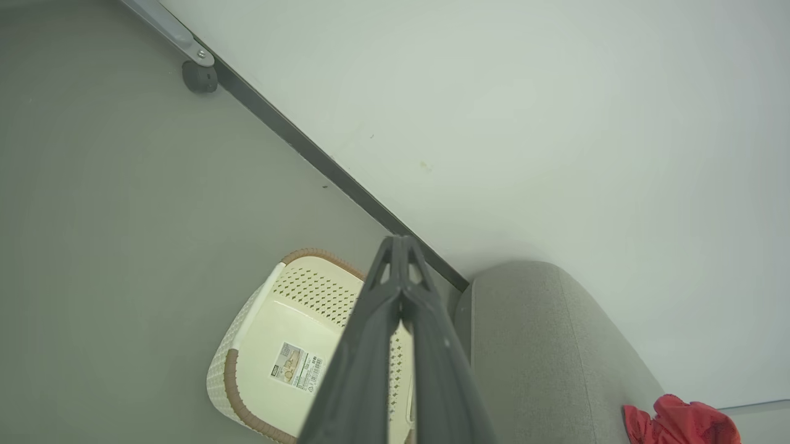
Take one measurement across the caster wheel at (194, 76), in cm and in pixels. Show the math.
True span ≈ 6.2 cm
Opposite edges: (182, 76), (216, 76)
Span in the image = 216 − 182 = 34 px
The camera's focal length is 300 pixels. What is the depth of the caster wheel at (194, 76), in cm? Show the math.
Depth = focal length × true span ÷ span in the image = 300 × 6.2 ÷ 34 = 54.7 cm
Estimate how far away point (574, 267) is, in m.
0.776
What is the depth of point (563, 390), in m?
0.513
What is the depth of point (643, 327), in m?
0.881
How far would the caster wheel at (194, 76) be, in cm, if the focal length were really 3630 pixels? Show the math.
Depth = focal length × true span ÷ span in the image = 3630 × 6.2 ÷ 34 = 661.9 cm
